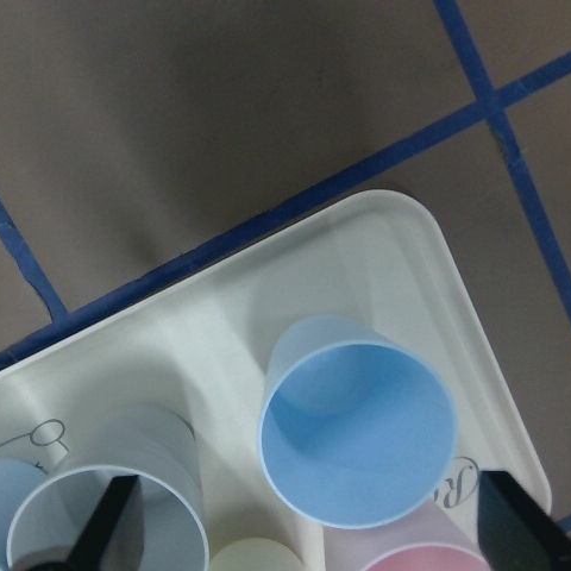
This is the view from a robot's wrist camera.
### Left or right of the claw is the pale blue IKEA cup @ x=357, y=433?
To reach the pale blue IKEA cup @ x=357, y=433, the hand has to go right.

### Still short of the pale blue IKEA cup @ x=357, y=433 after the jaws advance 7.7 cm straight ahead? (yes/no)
yes

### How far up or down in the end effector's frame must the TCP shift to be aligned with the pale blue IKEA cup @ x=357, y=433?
The up/down move of the end effector in its own frame that lines it up with the pale blue IKEA cup @ x=357, y=433 is 2.5 cm down.

